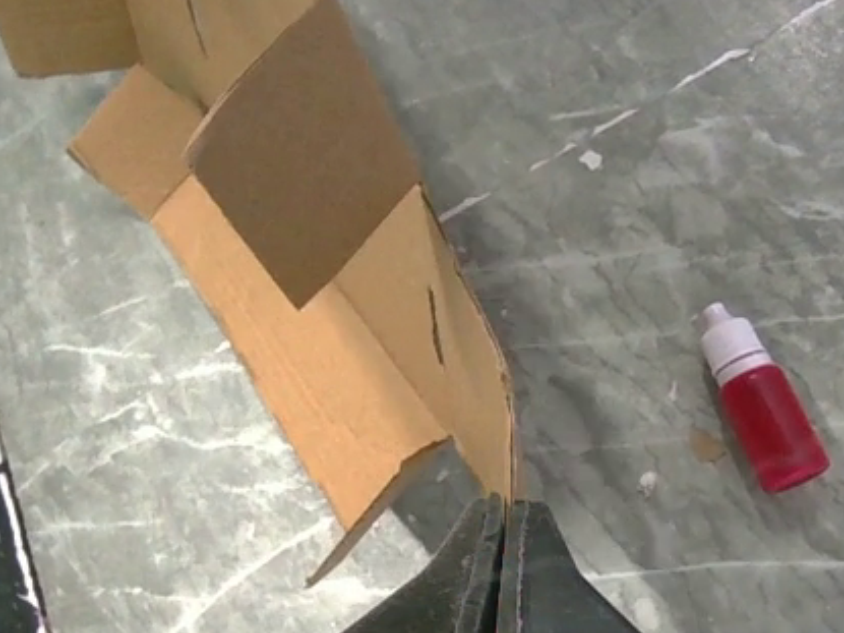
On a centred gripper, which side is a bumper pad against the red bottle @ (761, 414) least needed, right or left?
Left.
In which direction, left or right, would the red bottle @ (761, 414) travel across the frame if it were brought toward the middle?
Left.
